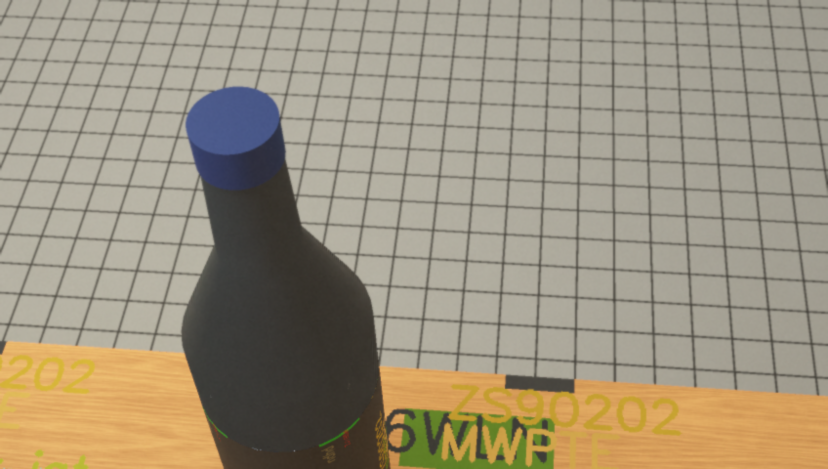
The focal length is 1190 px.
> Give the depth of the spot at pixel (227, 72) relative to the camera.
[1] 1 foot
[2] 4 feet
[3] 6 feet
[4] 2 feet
[3]
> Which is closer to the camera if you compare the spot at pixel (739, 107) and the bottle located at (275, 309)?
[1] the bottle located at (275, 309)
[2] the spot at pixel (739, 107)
[1]
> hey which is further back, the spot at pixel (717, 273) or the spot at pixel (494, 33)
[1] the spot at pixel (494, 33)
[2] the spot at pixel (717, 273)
[1]
